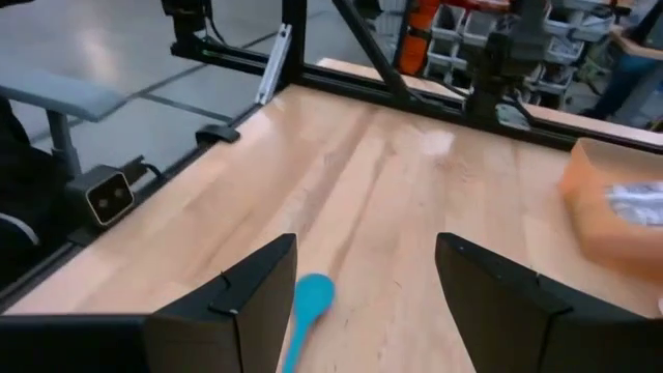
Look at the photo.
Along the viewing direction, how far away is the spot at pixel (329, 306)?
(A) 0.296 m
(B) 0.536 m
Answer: A
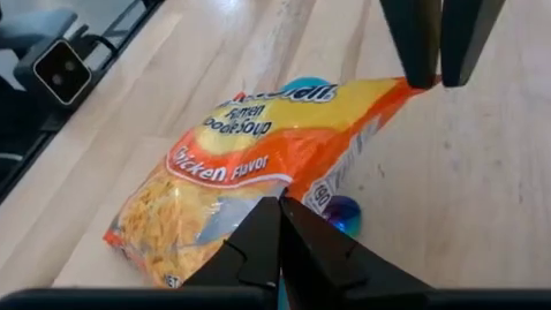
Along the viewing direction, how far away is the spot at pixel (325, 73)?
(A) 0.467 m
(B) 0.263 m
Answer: B
